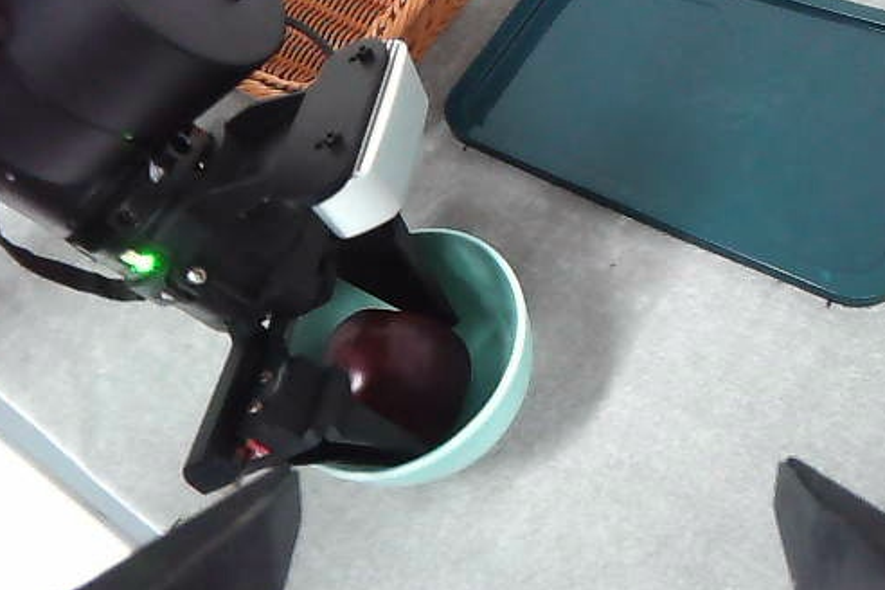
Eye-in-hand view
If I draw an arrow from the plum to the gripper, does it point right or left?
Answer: right
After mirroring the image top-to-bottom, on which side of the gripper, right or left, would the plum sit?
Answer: left
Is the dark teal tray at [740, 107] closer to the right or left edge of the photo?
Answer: right
